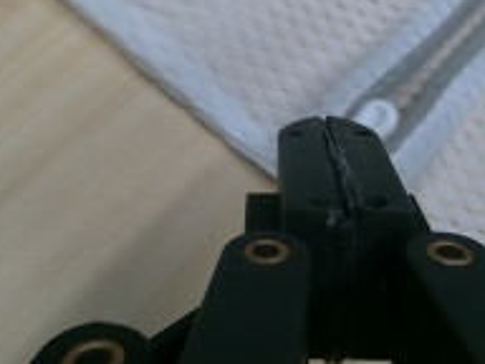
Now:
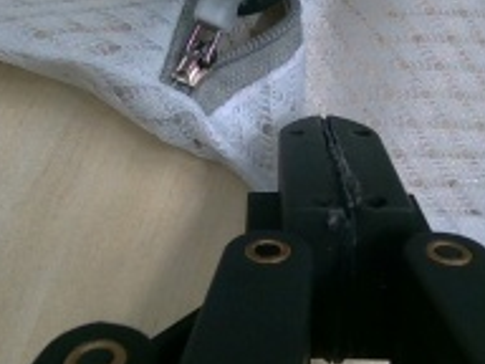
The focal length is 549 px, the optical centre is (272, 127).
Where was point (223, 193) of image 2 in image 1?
hidden
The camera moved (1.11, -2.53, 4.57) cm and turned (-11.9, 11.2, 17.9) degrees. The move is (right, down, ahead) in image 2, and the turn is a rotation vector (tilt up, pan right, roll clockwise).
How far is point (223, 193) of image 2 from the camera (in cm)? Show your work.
In image 1: hidden, so can't triangulate
Estimated depth ≈ 11.2 cm
